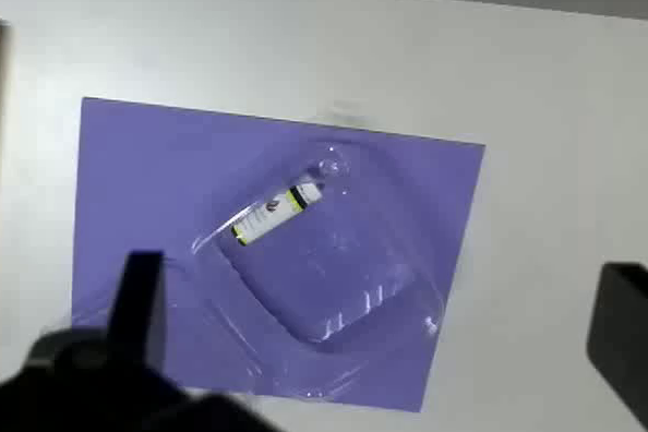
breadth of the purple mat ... 33 cm
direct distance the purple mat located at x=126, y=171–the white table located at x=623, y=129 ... 41 cm
